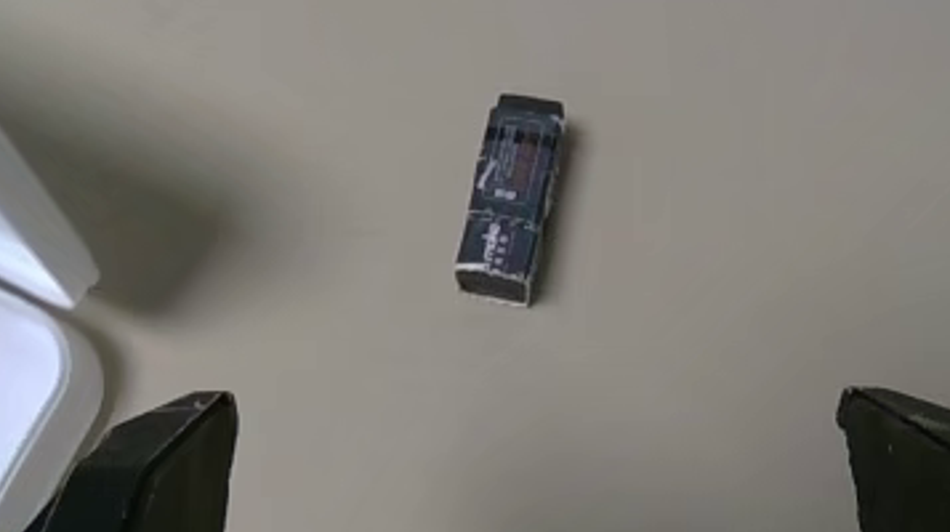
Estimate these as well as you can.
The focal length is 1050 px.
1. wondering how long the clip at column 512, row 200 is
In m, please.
0.045
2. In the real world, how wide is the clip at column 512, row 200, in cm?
1.8
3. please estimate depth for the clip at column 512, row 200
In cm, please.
22.1
